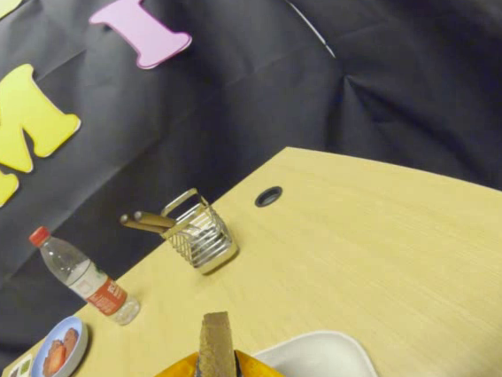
I'm trying to tell which is farther from the camera, the white plate at x=336, y=369 or the small plate at x=61, y=351. Return JSON. -> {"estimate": "small plate"}
Tell me the distance between the camera and the bottle at x=83, y=274. In centimetres, please. Return JSON. -> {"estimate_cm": 36.0}
What's the depth to the surface at x=336, y=294? In centimetres, please. Return JSON. -> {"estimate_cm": 26.9}
